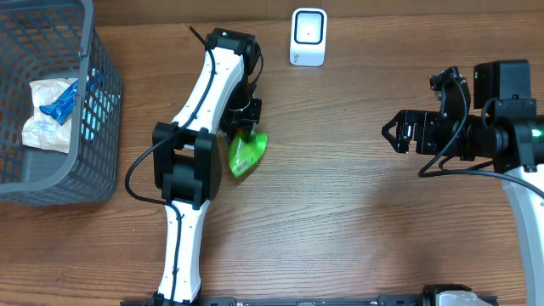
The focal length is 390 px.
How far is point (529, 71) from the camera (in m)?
0.473
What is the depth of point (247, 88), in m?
0.774
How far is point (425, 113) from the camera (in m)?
0.579
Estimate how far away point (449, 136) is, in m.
0.561
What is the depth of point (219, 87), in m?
0.618
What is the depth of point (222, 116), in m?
0.811
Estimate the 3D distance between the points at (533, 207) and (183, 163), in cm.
45.9
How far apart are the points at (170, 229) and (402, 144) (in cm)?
39.5
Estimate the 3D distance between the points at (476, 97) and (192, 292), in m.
0.546
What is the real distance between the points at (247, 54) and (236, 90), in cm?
8.6
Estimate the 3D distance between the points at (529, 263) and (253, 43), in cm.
52.4
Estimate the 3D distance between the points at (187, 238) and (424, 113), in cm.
42.0
